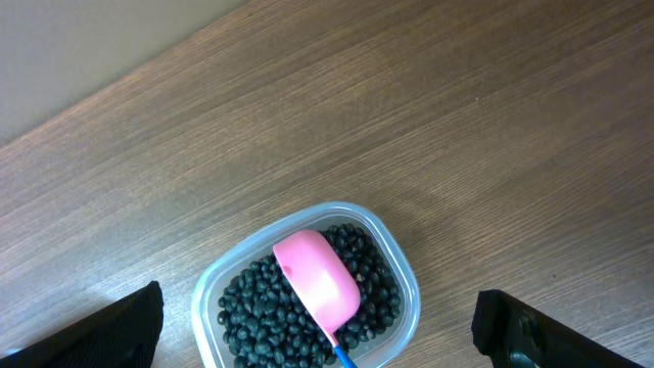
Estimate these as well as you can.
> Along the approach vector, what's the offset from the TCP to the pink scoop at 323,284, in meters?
Roughly 0.098 meters.
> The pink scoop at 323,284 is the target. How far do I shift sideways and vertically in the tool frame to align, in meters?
Left 0.001 meters; down 0.079 meters.
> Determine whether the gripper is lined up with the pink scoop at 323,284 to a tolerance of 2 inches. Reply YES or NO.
NO.
